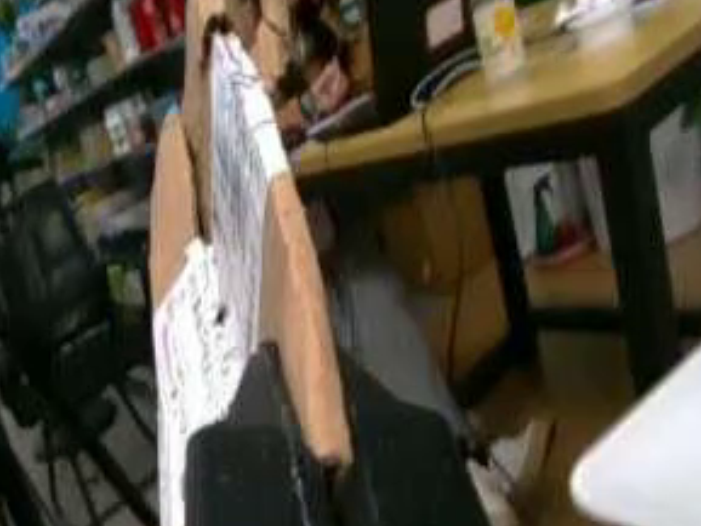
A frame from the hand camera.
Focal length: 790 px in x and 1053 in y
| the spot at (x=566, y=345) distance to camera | 7.8ft |
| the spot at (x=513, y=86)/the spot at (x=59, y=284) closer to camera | the spot at (x=513, y=86) |
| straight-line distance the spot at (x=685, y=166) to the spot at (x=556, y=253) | 1.5ft |
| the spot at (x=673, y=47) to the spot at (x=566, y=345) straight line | 4.2ft |
